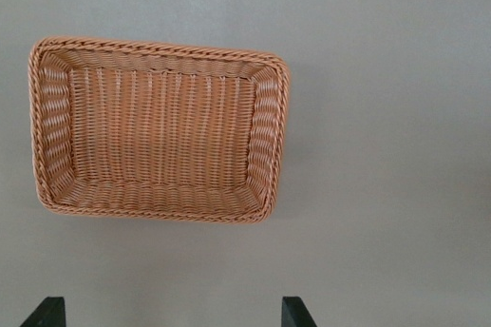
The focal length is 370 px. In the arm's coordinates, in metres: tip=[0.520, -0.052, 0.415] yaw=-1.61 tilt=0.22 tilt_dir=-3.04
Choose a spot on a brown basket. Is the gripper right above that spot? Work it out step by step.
Brown basket: at (158, 48)
Where the gripper would land: (181, 125)
Offset right in the picture: about -0.027 m
Offset up in the picture: about 0.113 m
Picture right, in the arm's axes = (cos(yaw), sin(yaw)) = (cos(-1.61), sin(-1.61)) = (-0.039, -0.999)
Picture up, in the arm's axes = (-sin(yaw), cos(yaw)) = (0.999, -0.039)
Move = offset right * picture right + offset up * picture up = -0.027 * (-0.039, -0.999) + 0.113 * (0.999, -0.039) = (0.114, 0.023) m
New position = tip + move = (0.520, -0.052) + (0.114, 0.023) = (0.634, -0.029) m
Length of the move = sqrt(0.114^2 + 0.023^2) = 0.116 m
Lined up (within 0.02 m)? 0.116 >= 0.02, so no
